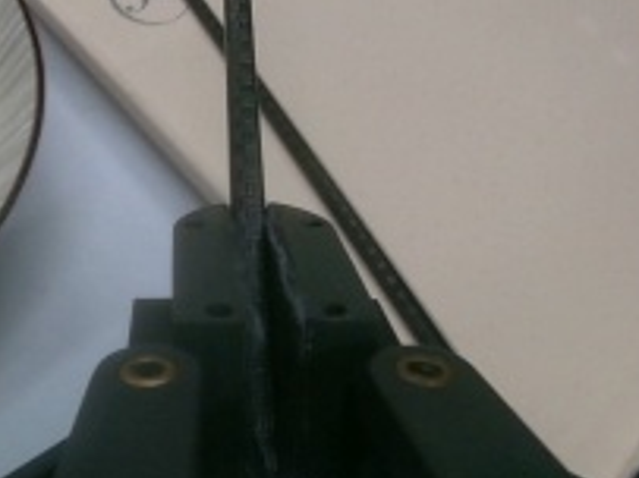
1. Estimate the real-world distance between the spot at pixel <571, 347> and the spot at pixel <212, 375>. Use inches. No need to be exact. Leave out the unit.
7
2. Camera-to-spot at pixel <571, 347> range? Use inches. No need to be exact. Leave out the unit.
9
3. How much more distant than the spot at pixel <212, 375> is the spot at pixel <508, 382>? Use inches. No need to be exact. Leave out the unit.
5
4. Which is further off, the spot at pixel <42, 155> or the spot at pixel <558, 256>?
spot at pixel <558, 256>
5. How far does the camera sit from the spot at pixel <26, 48>? Use inches. No need to be exact. Leave out the unit.
6
6. Find the depth of the spot at pixel <64, 347>. Use inches. No need to be exact. Leave out the unit.
6
7. Straight-line distance, the spot at pixel <26, 48> to the spot at pixel <558, 256>? Use inches. No need to be exact. Leave out the unit.
7
